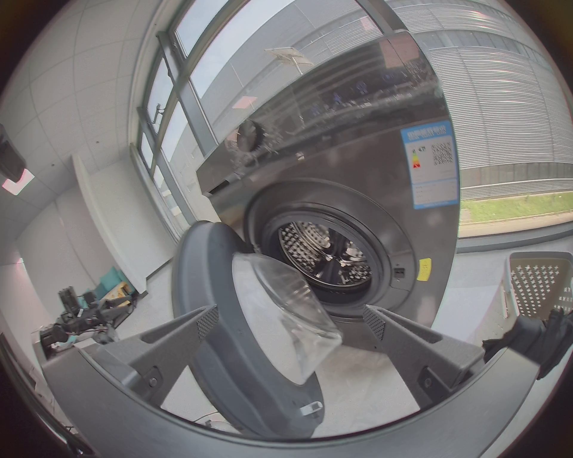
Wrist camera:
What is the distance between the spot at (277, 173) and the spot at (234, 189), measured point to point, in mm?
141 mm

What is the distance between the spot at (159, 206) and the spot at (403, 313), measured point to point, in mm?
3974 mm

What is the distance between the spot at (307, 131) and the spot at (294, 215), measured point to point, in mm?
161 mm

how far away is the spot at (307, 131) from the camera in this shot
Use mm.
199 mm

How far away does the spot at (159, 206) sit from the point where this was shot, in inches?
108.7 in

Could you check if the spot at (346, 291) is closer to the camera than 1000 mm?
yes

